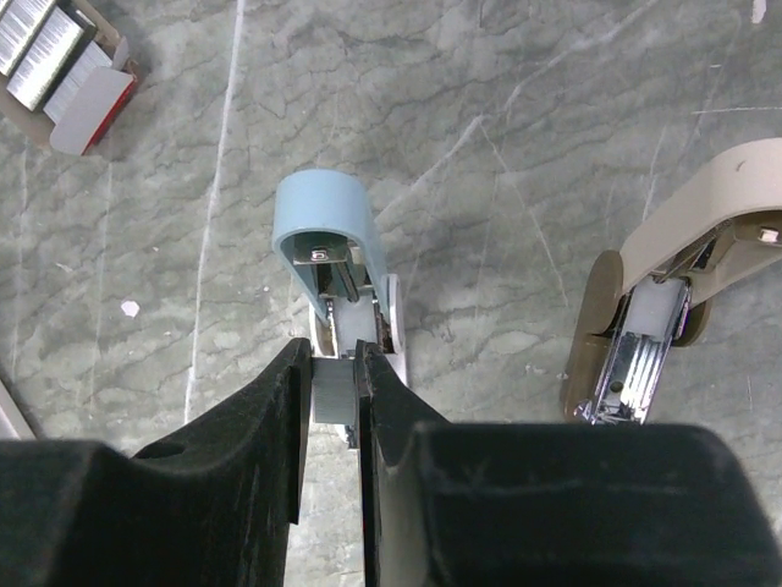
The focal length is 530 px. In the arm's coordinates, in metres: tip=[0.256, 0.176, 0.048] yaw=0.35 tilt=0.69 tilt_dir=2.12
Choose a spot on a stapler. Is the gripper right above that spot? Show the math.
Stapler: at (754, 210)
Where the gripper would land: (346, 339)
Offset right in the picture ≈ 0.089 m
Offset up in the picture ≈ 0.043 m
Picture right, in the arm's axes = (cos(yaw), sin(yaw)) = (cos(0.35), sin(0.35)) = (0.939, 0.343)
Picture up, in the arm's axes = (-sin(yaw), cos(yaw)) = (-0.343, 0.939)
Move = offset right × picture right + offset up × picture up = 0.089 × (0.939, 0.343) + 0.043 × (-0.343, 0.939) = (0.069, 0.071) m
Target = tip + move = (0.256, 0.176) + (0.069, 0.071) = (0.325, 0.247) m
Distance to move = √(0.069² + 0.071²) = 0.099 m
Lined up (within 0.02 m)? 0.099 ≥ 0.02, so no
